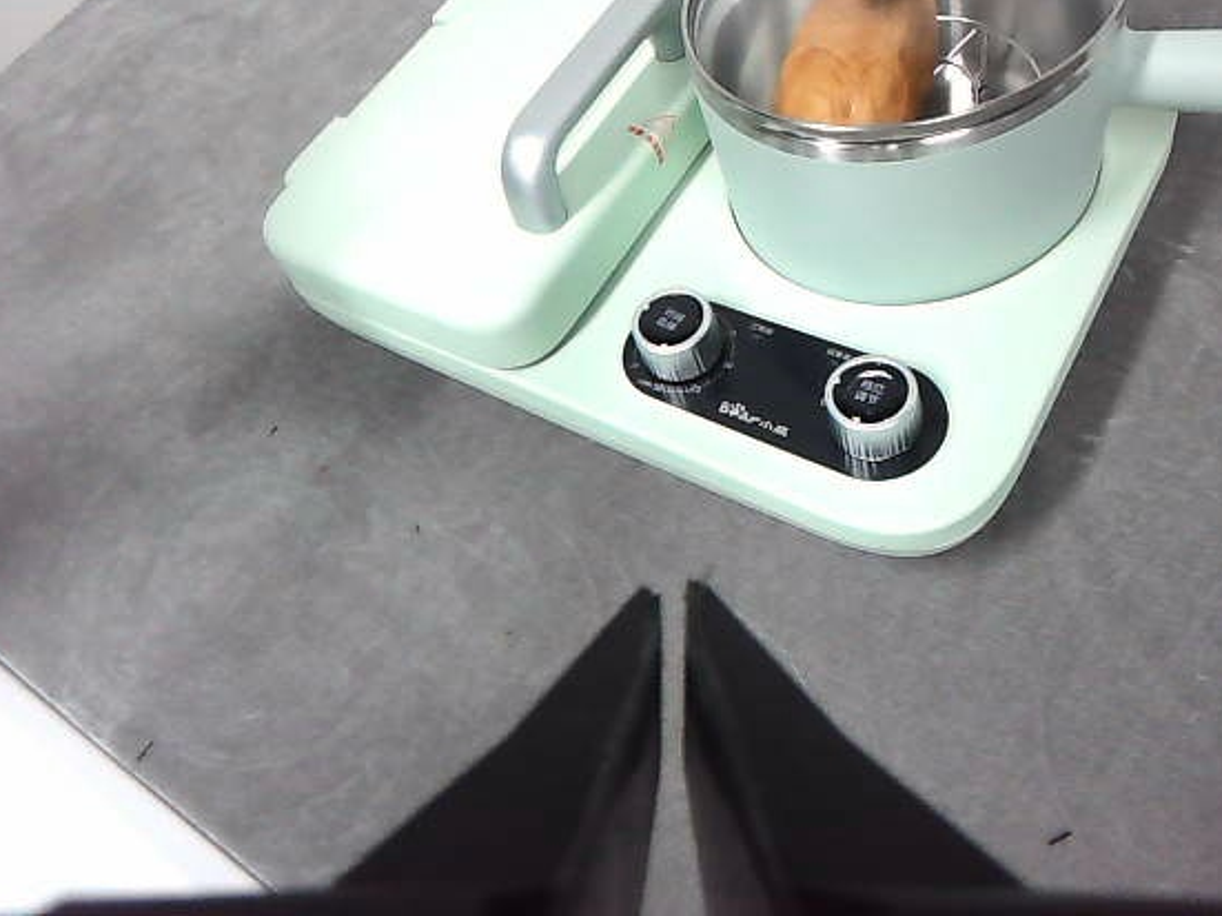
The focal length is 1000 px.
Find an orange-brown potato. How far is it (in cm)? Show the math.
Pixel: (859, 67)
Edges: (788, 54), (937, 54)
Span in the image = 937 − 788 = 149 px
Physical span ≈ 5.8 cm
Depth = focal length × physical span / span in the image = 1000 × 5.8 / 149 = 38.9 cm
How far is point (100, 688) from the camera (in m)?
0.452
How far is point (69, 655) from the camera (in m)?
0.466
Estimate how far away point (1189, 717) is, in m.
0.340
